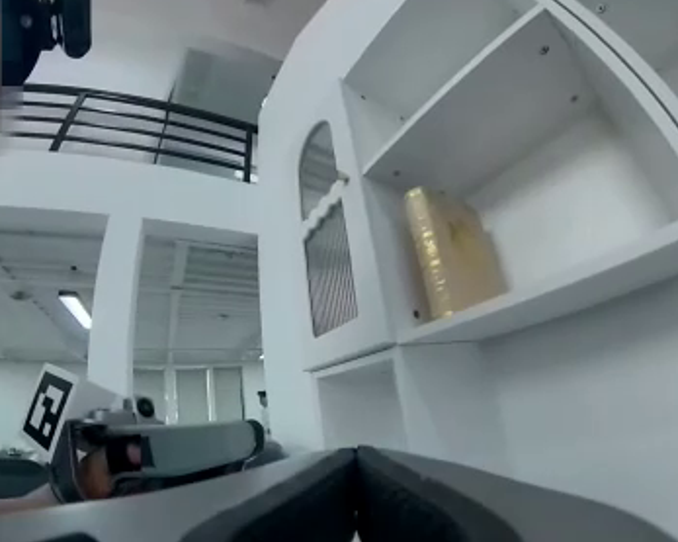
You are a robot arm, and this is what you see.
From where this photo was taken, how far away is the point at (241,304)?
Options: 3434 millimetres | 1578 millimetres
3434 millimetres
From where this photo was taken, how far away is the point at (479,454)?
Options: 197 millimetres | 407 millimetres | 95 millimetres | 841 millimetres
407 millimetres
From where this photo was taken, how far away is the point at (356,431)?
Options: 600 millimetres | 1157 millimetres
600 millimetres
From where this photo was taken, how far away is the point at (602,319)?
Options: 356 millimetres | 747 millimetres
356 millimetres
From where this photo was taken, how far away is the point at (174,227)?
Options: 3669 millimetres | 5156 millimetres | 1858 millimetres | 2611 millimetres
1858 millimetres
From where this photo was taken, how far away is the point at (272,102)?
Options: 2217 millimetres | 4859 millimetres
2217 millimetres
